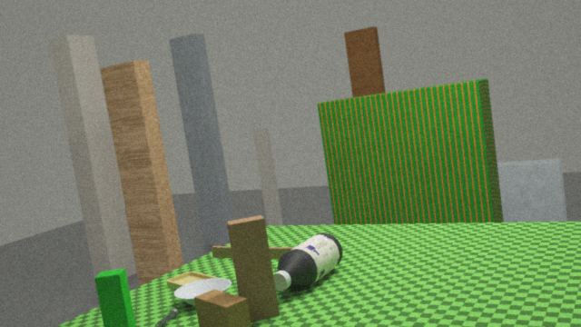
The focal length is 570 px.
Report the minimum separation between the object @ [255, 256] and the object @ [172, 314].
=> 11.5 cm
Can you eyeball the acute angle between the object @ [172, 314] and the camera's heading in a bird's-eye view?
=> 21 degrees
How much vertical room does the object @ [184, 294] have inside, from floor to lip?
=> 2.2 cm
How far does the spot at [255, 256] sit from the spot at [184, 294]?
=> 21.2 cm
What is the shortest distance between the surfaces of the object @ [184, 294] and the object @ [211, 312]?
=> 4.6 cm
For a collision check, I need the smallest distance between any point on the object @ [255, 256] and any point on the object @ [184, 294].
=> 7.5 cm
